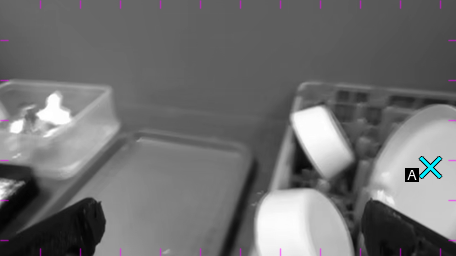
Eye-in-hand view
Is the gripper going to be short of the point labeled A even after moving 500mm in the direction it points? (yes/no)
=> No.
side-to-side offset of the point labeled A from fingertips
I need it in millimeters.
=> Right by 235mm.
